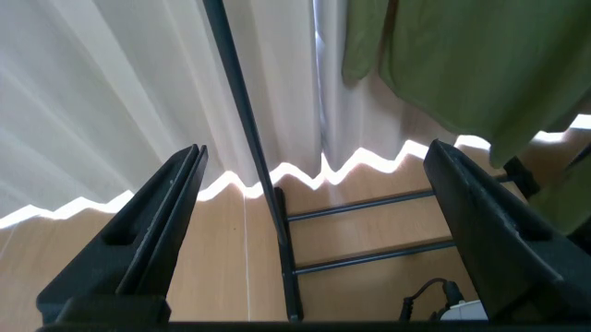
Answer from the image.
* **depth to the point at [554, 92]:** 40.6 cm
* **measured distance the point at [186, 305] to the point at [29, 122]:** 59.6 cm
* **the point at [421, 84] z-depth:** 57.1 cm
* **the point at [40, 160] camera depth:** 79.6 cm
